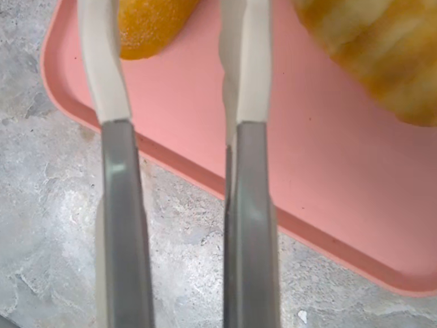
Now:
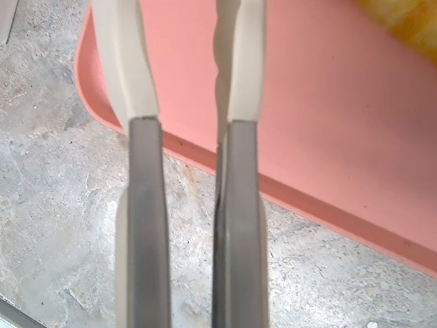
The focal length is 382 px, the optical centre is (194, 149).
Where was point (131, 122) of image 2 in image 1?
[105, 123]
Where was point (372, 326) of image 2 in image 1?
[302, 314]
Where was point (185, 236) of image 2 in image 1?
hidden
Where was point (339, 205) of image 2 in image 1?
[281, 205]
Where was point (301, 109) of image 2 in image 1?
hidden
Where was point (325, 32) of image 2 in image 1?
[279, 50]
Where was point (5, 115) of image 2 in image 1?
out of view
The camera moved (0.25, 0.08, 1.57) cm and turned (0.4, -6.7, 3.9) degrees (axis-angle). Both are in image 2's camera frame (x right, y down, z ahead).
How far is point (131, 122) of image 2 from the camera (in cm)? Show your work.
In image 1: (105, 123)
Lens distortion: small
Corrected for the turn = (105, 123) rotated by (-0.4, 6.7, -3.9) degrees = (150, 131)
Disparity in x = 150 - 131 = 19 px
Pixels from centre = 150 - 194 = -44 px
Depth = (focal length * move right - pixels from centre * move ahead) / disparity = (382 * 0.25 - (-44) * 1.57) / 19 = (95.5 - (-69.08)) / 19 = 164.58 / 19 = 8.7 cm
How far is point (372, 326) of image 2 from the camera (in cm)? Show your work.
In image 1: (302, 314)
Lens distortion: small, but non-square pixels can throw off triangulation
Estimated depth ≈ 20.4 cm
